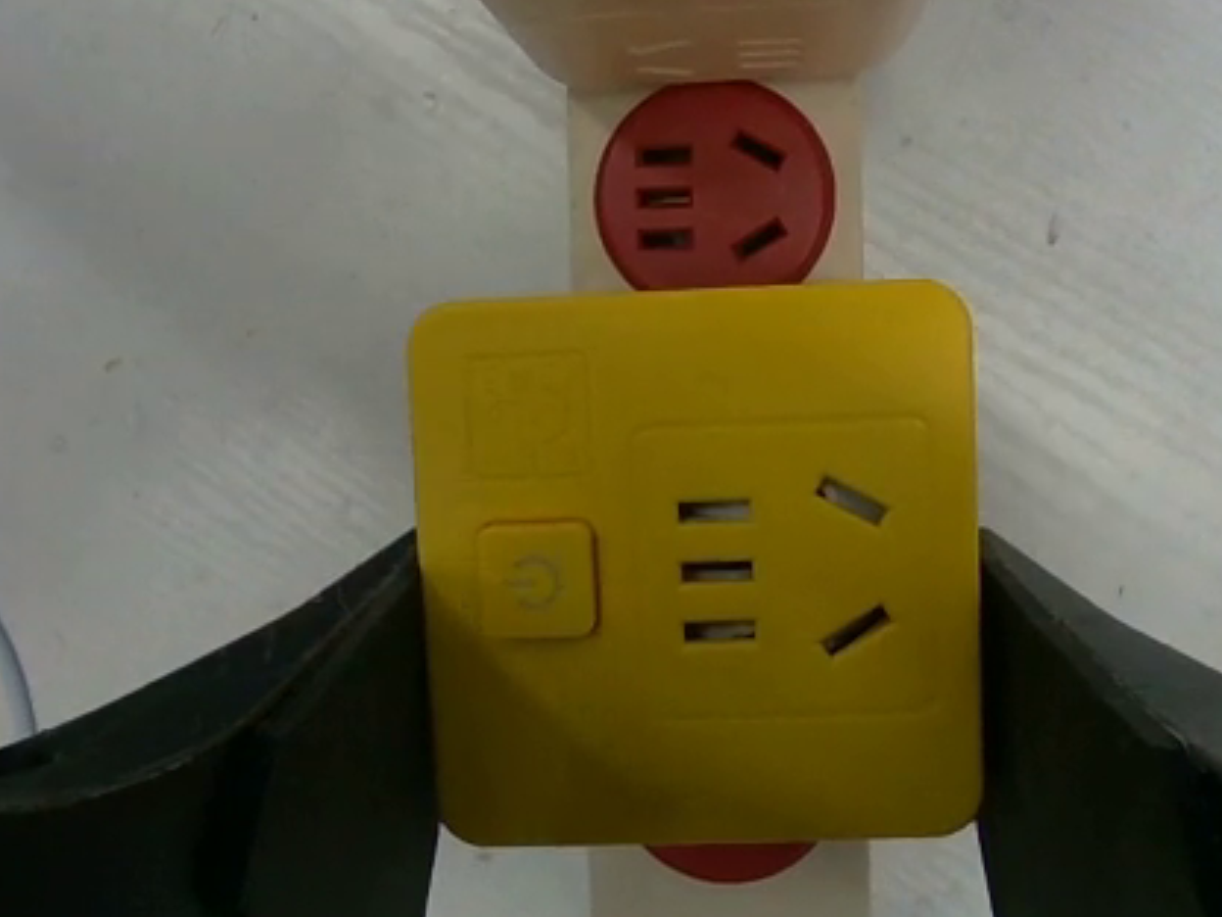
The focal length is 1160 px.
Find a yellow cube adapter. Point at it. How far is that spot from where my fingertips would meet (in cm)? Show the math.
Where the fingertips would meet: at (708, 554), depth: about 14.9 cm
Yellow cube adapter: at (700, 501), depth: about 11.8 cm
Forward = object depth - fingertip depth = 11.8 - 14.9 = -3.1 cm
Right of the fingertips: about -0.1 cm
Down from the fingertips: about -0.9 cm
Straight-line distance = sqrt(forward^2 + right^2 + down^2) = sqrt((-3.1)^2 + (-0.1)^2 + (-0.9)^2) = 3.2 cm
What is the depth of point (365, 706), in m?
0.10
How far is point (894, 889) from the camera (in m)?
0.21
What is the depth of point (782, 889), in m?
0.18
